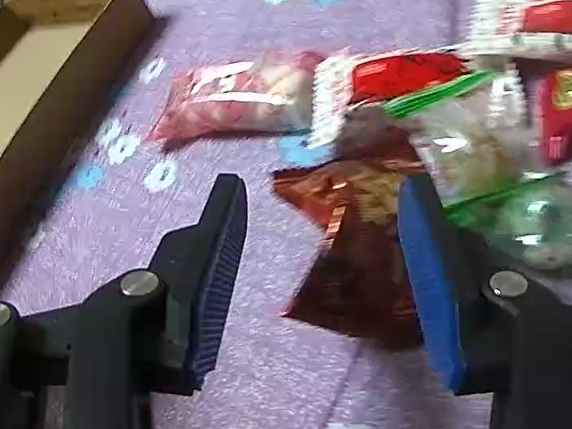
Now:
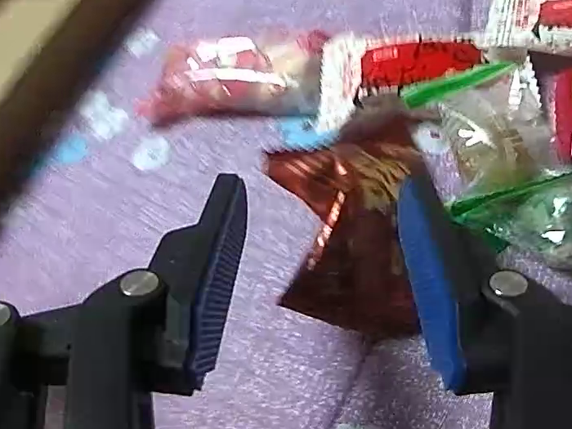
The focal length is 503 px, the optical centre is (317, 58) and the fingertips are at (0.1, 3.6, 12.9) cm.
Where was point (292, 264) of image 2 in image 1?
[291, 274]
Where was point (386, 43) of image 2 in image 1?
[373, 58]
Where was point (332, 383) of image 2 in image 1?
[326, 385]
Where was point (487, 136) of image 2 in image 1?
[467, 143]
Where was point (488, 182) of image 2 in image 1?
[468, 188]
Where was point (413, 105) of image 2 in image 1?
[397, 116]
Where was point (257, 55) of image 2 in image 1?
[254, 76]
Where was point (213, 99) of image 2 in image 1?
[215, 120]
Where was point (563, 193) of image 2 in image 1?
[541, 196]
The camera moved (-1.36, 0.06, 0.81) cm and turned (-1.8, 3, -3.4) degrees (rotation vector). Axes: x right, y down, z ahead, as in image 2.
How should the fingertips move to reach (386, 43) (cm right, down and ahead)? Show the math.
Match in image 1: (373, 58)
Lens distortion: small
With the camera's turn undone = (373, 58) rotated by (1.8, -3, 3.4) degrees = (347, 45)
Shift in x = 347 − 386 = -39 px
Pixels from centre = 347 − 317 = 30 px
Depth = (focal length × move right − pixels from centre × move ahead) ÷ shift = (503 × (-1.36) − 30 × 0.81) ÷ (-39) = (-684.08 − 24.3) ÷ (-39) = -708.38 ÷ (-39) = 18.2 cm
Right of the camera = (x − centre x) × depth ÷ focal length = (386 − 317) × 18.2 ÷ 503 = 2.5 cm
Down from the camera = (y − centre y) × depth ÷ focal length = (43 − 58) × 18.2 ÷ 503 = -0.5 cm
From the fingertips = (right, down, depth) − fingertips = (2.5, -0.5, 18.2) − (0.1, 3.6, 12.9) = (2.4, -4.1, 5.3) cm
Between the fingers? no
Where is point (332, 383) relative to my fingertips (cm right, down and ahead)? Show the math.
Match in image 1: (326, 385)
Lens distortion: too large to triangulate
Depth ≈ 11.7 cm
Right of the camera ≈ 0.4 cm
Down from the camera ≈ 8.9 cm
From the fingertips = (right, down, depth) − fingertips = (0.4, 8.9, 11.7) − (0.1, 3.6, 12.9) = (0.3, 5.3, -1.2) cm
Between the fingers? no
